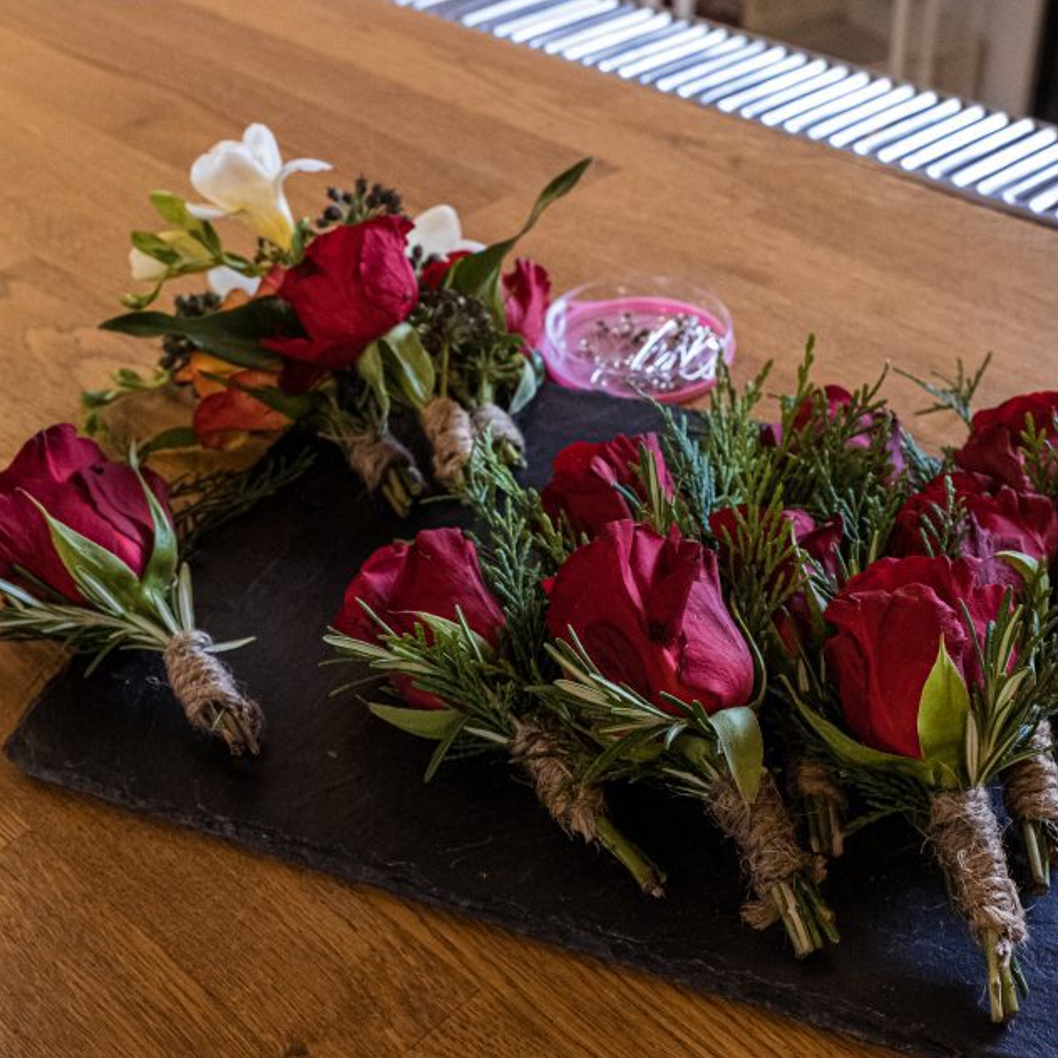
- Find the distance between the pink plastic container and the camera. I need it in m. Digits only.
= 0.954
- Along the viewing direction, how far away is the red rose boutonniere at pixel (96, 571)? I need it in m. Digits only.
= 0.772
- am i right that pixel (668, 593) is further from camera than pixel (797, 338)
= no
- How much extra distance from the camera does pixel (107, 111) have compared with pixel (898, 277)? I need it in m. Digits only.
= 0.197
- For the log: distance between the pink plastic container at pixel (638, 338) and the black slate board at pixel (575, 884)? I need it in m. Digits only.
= 0.305
